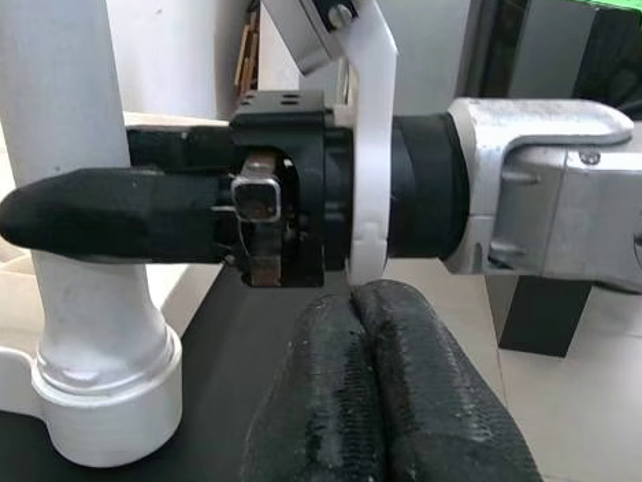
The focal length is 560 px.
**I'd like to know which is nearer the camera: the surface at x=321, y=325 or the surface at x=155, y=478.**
surface at x=321, y=325

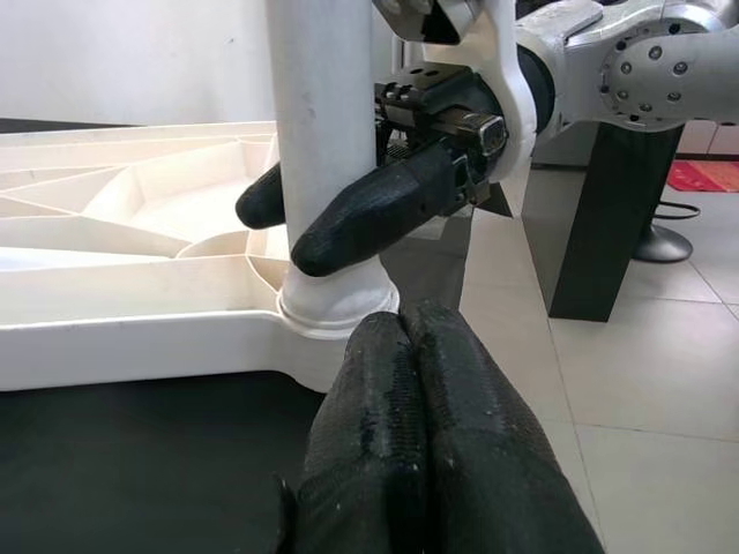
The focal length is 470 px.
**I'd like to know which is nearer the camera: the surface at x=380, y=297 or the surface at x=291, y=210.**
surface at x=291, y=210

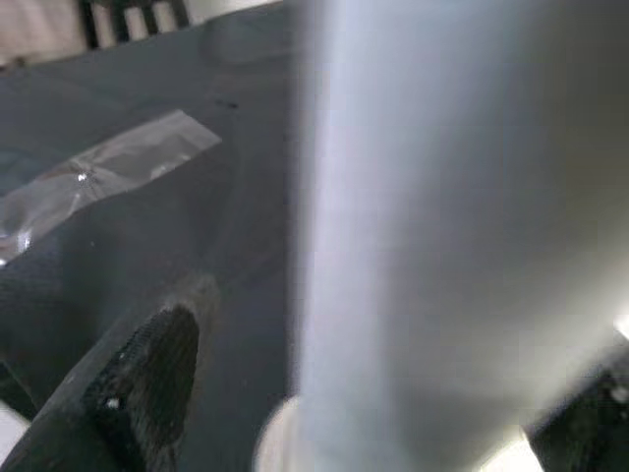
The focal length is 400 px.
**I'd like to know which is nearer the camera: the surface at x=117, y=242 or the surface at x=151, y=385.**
surface at x=151, y=385

